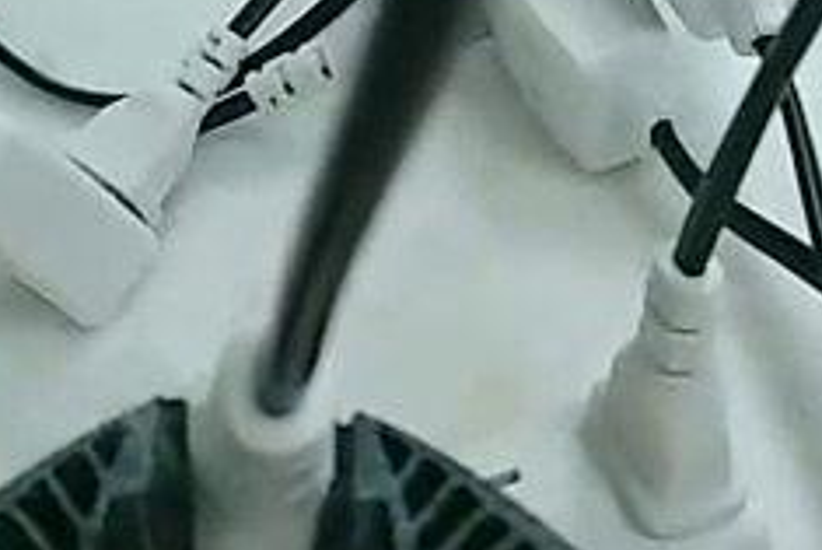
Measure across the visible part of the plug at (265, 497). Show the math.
Actual span: about 1.1 cm
Edges: (195, 496), (324, 499)
Span in pixels = sqrt((324 - 195)^2 + (499 - 496)^2) = 129 px
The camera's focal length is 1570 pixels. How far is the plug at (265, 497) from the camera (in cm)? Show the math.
Depth = focal length * actual span / span in pixels = 1570 * 1.1 / 129 = 13.4 cm
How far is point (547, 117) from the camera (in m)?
0.28
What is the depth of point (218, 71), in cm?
29.1
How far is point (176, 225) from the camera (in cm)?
29.2
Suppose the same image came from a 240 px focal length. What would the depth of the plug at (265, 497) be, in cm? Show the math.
Depth = focal length * actual span / span in pixels = 240 * 1.1 / 129 = 2.0 cm
